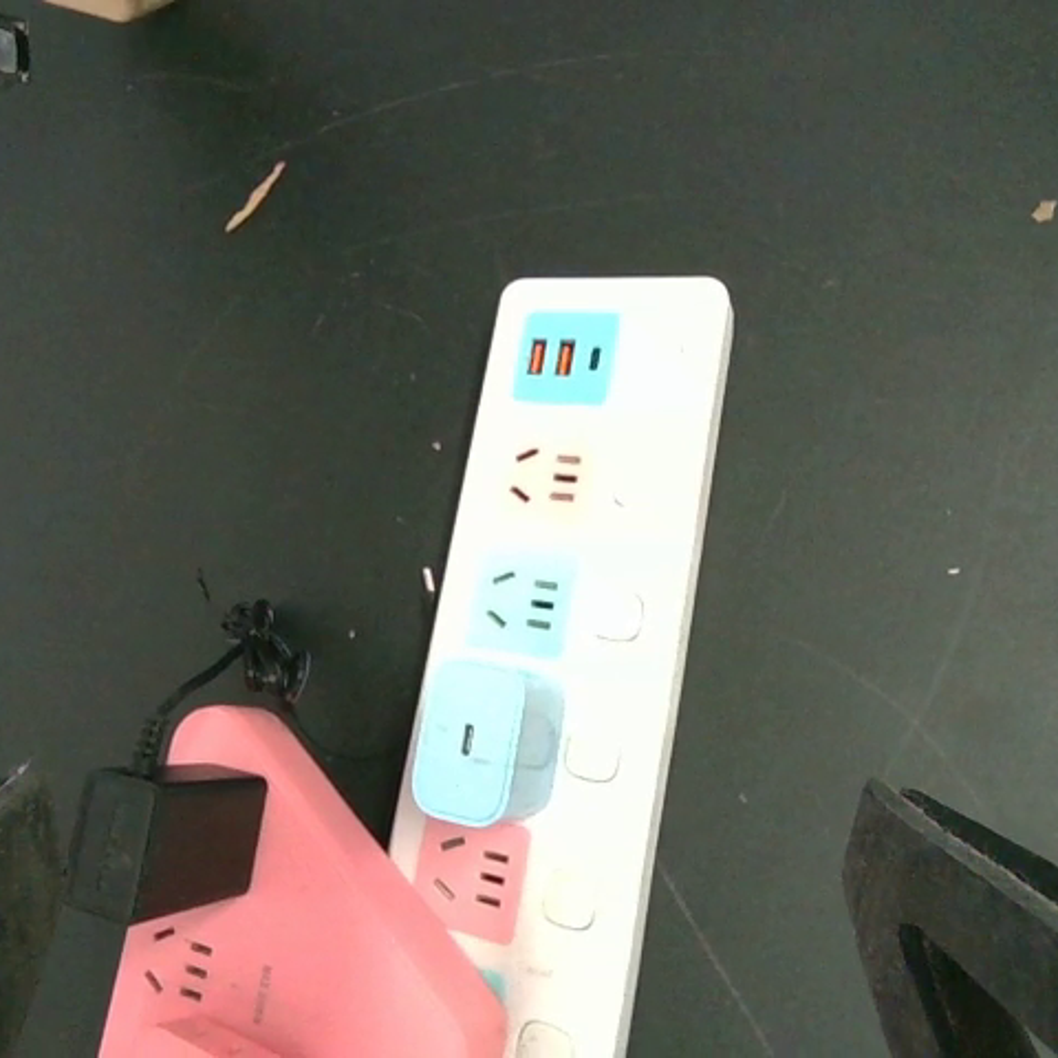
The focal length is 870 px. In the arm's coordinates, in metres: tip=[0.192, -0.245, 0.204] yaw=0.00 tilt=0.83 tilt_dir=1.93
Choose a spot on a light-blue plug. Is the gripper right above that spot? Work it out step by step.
Light-blue plug: at (481, 743)
Spot straight below the gripper: (679, 823)
Gap right in the picture ≈ -0.039 m
Gap up in the picture ≈ 0.020 m
Picture right, in the arm's axes = (cos(yaw), sin(yaw)) = (cos(0.00), sin(0.00)) = (1.000, 0.000)
Picture up, in the arm's axes = (-sin(yaw), cos(yaw)) = (0.000, 1.000)
Move = gap right · picture right + gap up · picture up = -0.039 · (1.000, 0.000) + 0.020 · (0.000, 1.000) = (-0.039, 0.020) m
New position = tip + move = (0.192, -0.245) + (-0.039, 0.020) = (0.153, -0.225) m
Distance to move = √((-0.039)² + 0.020²) = 0.044 m
Lined up (within 0.02 m)? 0.044 ≥ 0.02, so no
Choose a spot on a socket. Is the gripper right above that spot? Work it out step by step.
Socket: at (666, 519)
Spot straight below the gripper: (679, 823)
Gap right in the picture ≈ 0.007 m
Gap up in the picture ≈ 0.089 m
Picture right, in the arm's axes = (cos(yaw), sin(yaw)) = (cos(0.00), sin(0.00)) = (1.000, 0.000)
Picture up, in the arm's axes = (-sin(yaw), cos(yaw)) = (0.000, 1.000)
Move = gap right · picture right + gap up · picture up = 0.007 · (1.000, 0.000) + 0.089 · (0.000, 1.000) = (0.007, 0.089) m
New position = tip + move = (0.192, -0.245) + (0.007, 0.089) = (0.199, -0.156) m
Distance to move = √(0.007² + 0.089²) = 0.089 m
Lined up (within 0.02 m)? 0.089 ≥ 0.02, so no
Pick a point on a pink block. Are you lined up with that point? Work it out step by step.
Pink block: at (305, 951)
Spot straight below the gripper: (679, 823)
Gap right in the picture ≈ -0.095 m
Gap up in the picture ≈ -0.034 m
Picture right, in the arm's axes = (cos(yaw), sin(yaw)) = (cos(0.00), sin(0.00)) = (1.000, 0.000)
Picture up, in the arm's axes = (-sin(yaw), cos(yaw)) = (0.000, 1.000)
Move = gap right · picture right + gap up · picture up = -0.095 · (1.000, 0.000) + (-0.034) · (0.000, 1.000) = (-0.095, -0.034) m
New position = tip + move = (0.192, -0.245) + (-0.095, -0.034) = (0.097, -0.279) m
Distance to move = √((-0.095)² + (-0.034)²) = 0.101 m
Lined up (within 0.02 m)? 0.101 ≥ 0.02, so no
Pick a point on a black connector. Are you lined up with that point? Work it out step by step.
Black connector: at (173, 834)
Spot straight below the gripper: (679, 823)
Gap right in the picture ≈ -0.112 m
Gap up in the picture ≈ -0.003 m
Picture right, in the arm's axes = (cos(yaw), sin(yaw)) = (cos(0.00), sin(0.00)) = (1.000, 0.000)
Picture up, in the arm's axes = (-sin(yaw), cos(yaw)) = (0.000, 1.000)
Move = gap right · picture right + gap up · picture up = -0.112 · (1.000, 0.000) + (-0.003) · (0.000, 1.000) = (-0.112, -0.003) m
New position = tip + move = (0.192, -0.245) + (-0.112, -0.003) = (0.080, -0.248) m
Distance to move = √((-0.112)² + (-0.003)²) = 0.112 m
Lined up (within 0.02 m)? 0.112 ≥ 0.02, so no
